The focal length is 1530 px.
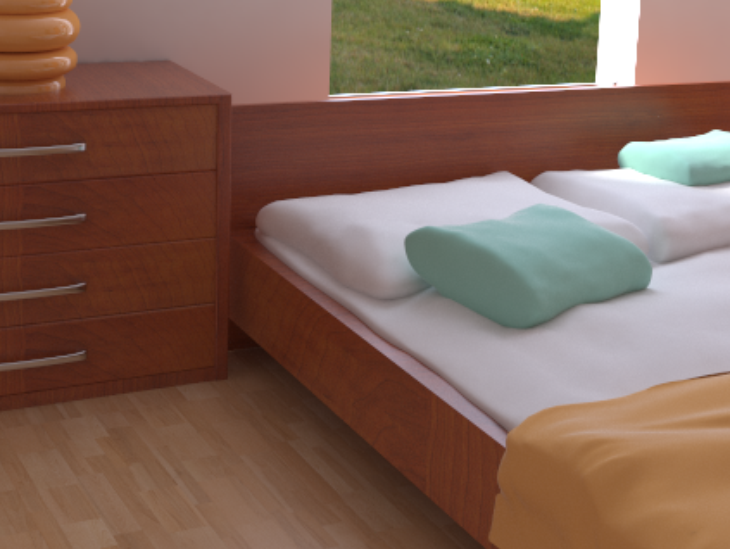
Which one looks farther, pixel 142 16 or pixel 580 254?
pixel 142 16

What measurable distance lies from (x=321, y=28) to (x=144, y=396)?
0.98 m

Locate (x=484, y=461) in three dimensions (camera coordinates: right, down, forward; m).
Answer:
(0.19, 0.29, 2.41)

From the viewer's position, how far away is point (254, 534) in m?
2.69

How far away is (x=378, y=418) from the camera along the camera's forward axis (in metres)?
2.77

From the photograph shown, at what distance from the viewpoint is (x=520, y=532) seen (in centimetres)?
231

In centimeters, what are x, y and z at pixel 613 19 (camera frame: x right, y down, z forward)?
(68, -70, 414)

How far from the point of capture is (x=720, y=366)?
8.61 feet

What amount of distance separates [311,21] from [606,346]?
131 centimetres

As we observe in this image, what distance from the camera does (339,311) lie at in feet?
9.62

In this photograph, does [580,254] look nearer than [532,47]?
Yes

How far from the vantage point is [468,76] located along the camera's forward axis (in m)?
6.19

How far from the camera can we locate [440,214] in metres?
3.21

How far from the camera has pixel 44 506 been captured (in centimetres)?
278

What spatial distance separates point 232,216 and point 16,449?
0.72 metres

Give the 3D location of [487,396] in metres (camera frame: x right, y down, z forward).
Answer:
(0.20, 0.20, 2.49)

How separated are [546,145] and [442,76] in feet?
8.16

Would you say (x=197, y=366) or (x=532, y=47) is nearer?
(x=197, y=366)

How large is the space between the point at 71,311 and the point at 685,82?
186cm

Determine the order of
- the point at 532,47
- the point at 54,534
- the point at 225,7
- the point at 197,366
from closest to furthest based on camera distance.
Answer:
the point at 54,534 < the point at 197,366 < the point at 225,7 < the point at 532,47

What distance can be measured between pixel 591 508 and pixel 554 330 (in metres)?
0.65

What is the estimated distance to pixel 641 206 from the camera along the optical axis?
10.9ft

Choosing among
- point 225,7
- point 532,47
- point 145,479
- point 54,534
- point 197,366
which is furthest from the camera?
point 532,47
